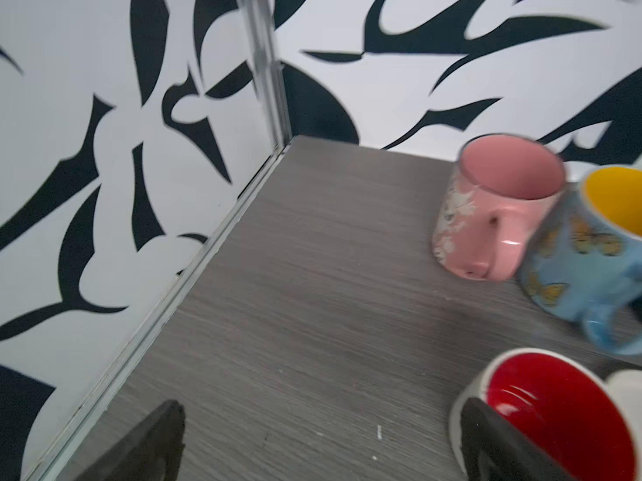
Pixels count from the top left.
fingertips to the red-lined mug at (541, 391) along approach axis: 79 millimeters
